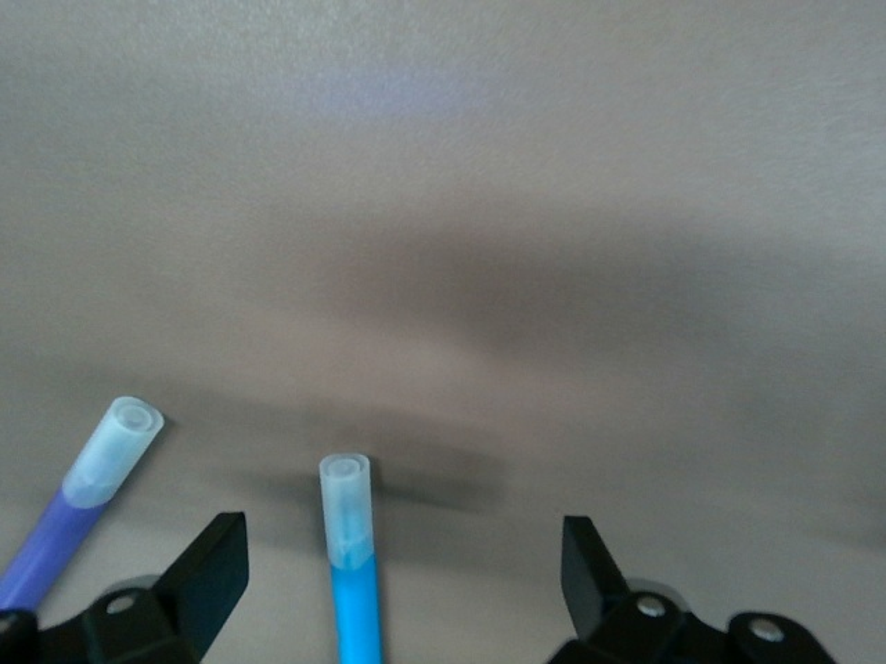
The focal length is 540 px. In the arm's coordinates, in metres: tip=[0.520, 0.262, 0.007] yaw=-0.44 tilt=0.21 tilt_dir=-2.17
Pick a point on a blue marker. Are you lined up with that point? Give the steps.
Blue marker: pixel (353, 554)
Where the gripper would land: (414, 504)
Error right in the image ≈ -0.020 m
Error up in the image ≈ -0.013 m
Image right, in the arm's axes = (cos(yaw), sin(yaw)) = (cos(-0.44), sin(-0.44)) = (0.905, -0.426)
Image up, in the arm's axes = (-sin(yaw), cos(yaw)) = (0.426, 0.905)
Move = error right * image right + error up * image up = -0.020 * (0.905, -0.426) + (-0.013) * (0.426, 0.905) = (-0.024, -0.003) m
New position = tip + move = (0.520, 0.262) + (-0.024, -0.003) = (0.496, 0.259) m
Length of the move = sqrt((-0.024)^2 + (-0.003)^2) = 0.024 m
Lined up (within 0.02 m)? 0.024 >= 0.02, so no
